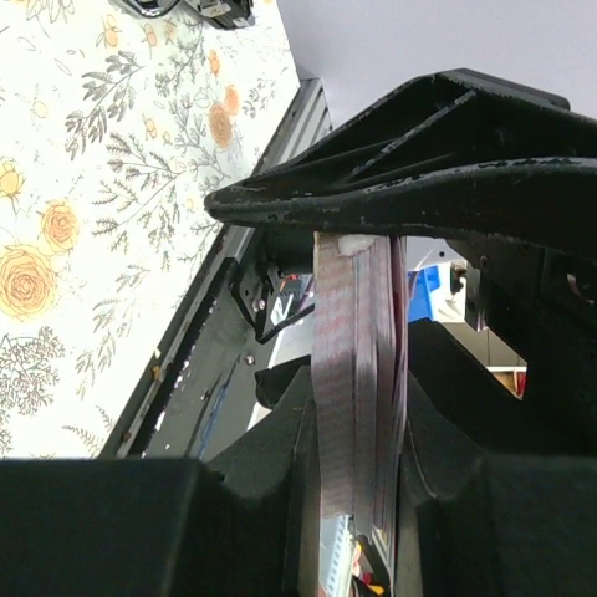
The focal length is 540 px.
How far away along the pointing direction is the floral cloth at 123,106 from the gripper fingertips? Roughly is fine. Say it as you would aloud. two hundred fifty-four millimetres
Determine the left-right offset of the floral cloth at 123,106 from the fingertips. Roughly is fine. Say it as you would aloud. left one hundred sixty-five millimetres
